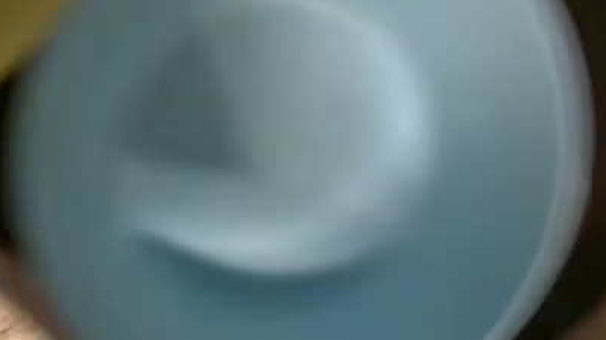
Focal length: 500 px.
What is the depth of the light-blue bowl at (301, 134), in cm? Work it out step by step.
Real size ≈ 17.7 cm
Edge pixels: (14, 188), (587, 188)
Size in pixels = 587 - 14 = 573 px
Depth = focal length × real size / size in pixels = 500 × 17.7 / 573 = 15.4 cm
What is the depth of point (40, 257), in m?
0.128
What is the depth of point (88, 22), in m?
0.126
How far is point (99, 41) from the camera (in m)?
0.127
